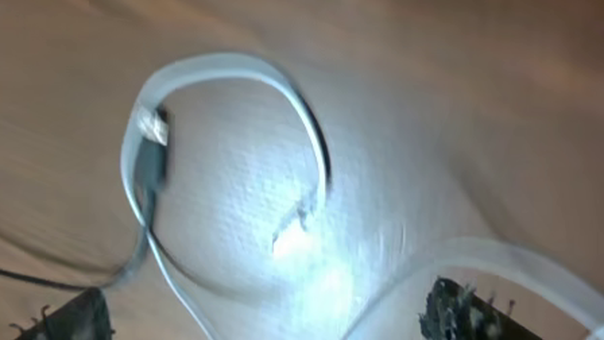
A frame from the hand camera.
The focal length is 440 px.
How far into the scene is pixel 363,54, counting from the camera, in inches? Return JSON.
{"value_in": 7.0}

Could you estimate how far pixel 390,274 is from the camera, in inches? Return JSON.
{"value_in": 8.2}

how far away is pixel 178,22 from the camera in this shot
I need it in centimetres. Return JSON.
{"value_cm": 19.4}

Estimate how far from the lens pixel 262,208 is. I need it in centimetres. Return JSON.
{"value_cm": 21.5}

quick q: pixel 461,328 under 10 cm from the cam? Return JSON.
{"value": true}

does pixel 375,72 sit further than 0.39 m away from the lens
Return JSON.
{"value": false}

